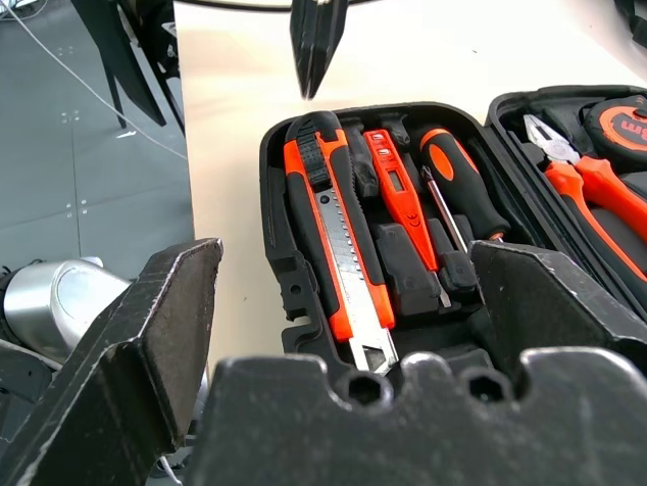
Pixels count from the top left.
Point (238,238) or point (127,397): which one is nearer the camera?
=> It's point (127,397).
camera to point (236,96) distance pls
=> Close to 31.6 cm.
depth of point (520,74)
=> It's 34.7 cm away.
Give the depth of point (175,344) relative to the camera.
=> Its depth is about 7.0 cm.
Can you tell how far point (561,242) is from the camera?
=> About 20.6 cm.
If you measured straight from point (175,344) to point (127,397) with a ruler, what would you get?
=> They're about 1.1 cm apart.
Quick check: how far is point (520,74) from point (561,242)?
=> About 20.7 cm, straight-line.
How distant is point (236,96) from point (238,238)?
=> 13.8 cm or so.
